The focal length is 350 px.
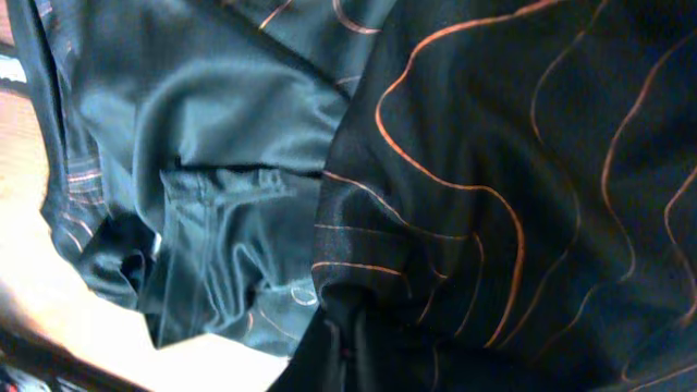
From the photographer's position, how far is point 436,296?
142 millimetres

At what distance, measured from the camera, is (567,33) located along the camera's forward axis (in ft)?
0.351

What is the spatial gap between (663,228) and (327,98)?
12.7cm

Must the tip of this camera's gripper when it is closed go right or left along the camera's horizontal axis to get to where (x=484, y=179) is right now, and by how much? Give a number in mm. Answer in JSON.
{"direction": "right", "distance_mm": 51}

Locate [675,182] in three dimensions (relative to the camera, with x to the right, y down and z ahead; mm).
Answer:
(108, -4, 115)

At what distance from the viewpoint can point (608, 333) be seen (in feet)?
0.456

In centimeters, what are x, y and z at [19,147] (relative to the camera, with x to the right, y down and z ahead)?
(-22.6, -3.3, 24.2)

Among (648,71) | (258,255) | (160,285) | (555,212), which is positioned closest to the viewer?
(648,71)

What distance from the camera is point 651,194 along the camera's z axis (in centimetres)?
11.8

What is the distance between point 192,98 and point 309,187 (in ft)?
0.208

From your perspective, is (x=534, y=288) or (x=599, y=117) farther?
(x=534, y=288)

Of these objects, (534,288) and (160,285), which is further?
(160,285)

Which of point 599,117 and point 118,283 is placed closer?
point 599,117

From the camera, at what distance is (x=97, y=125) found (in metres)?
0.173

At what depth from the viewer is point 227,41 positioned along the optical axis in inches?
5.27

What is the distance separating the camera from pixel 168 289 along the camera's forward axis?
20.2 centimetres

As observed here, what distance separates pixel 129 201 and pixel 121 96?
0.083 meters

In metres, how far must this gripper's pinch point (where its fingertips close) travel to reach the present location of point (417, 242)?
0.050

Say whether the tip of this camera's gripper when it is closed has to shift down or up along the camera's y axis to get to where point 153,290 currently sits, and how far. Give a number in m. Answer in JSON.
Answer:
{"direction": "down", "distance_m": 0.024}

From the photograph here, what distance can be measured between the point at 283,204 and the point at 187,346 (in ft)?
0.601

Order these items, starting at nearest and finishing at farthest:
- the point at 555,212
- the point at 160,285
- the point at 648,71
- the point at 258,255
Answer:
the point at 648,71 < the point at 555,212 < the point at 258,255 < the point at 160,285

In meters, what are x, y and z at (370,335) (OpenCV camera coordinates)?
(0.005, 0.028, 0.070)

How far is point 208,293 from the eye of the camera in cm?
20.1

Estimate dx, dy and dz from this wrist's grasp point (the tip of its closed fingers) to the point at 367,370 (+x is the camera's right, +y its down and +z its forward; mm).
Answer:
(4, -4, -33)

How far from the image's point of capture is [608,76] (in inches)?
4.26

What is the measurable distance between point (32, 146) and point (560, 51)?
30.7cm

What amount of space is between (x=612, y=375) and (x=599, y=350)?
0.038ft
